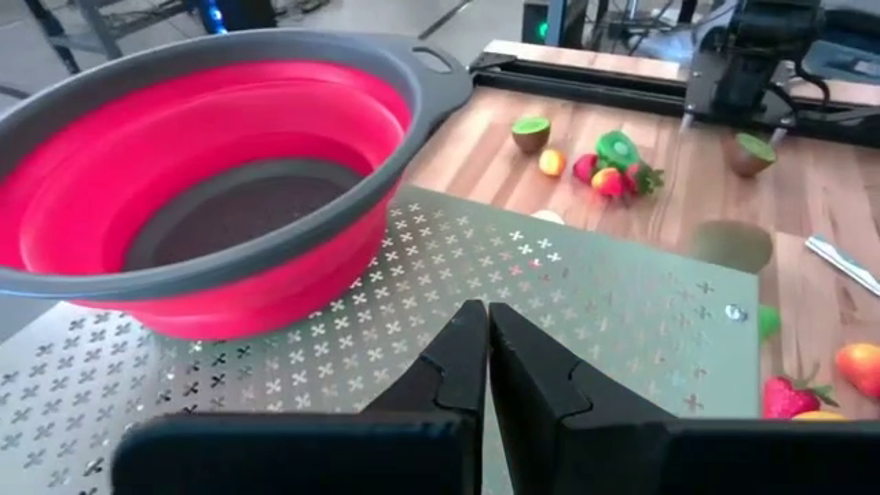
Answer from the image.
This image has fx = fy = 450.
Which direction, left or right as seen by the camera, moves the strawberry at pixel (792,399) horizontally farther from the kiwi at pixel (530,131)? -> Right.
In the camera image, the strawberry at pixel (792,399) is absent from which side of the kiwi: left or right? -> Left.
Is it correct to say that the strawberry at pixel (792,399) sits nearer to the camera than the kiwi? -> Yes.
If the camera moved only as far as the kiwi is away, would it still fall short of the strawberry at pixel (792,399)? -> No.
